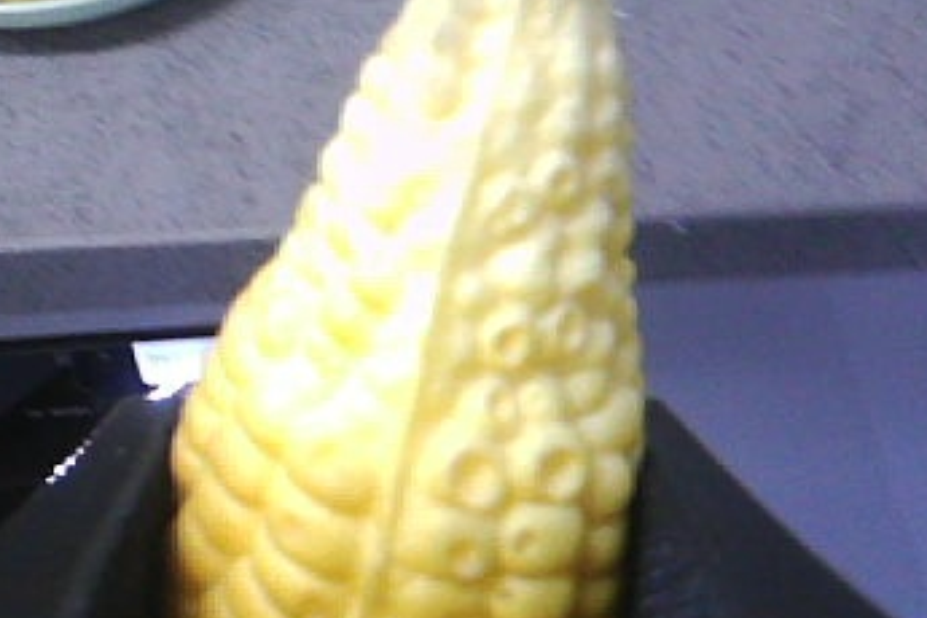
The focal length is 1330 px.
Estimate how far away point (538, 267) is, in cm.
9.2
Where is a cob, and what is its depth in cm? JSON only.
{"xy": [407, 455], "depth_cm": 9.0}
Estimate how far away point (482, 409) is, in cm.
9.1
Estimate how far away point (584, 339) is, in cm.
9.4
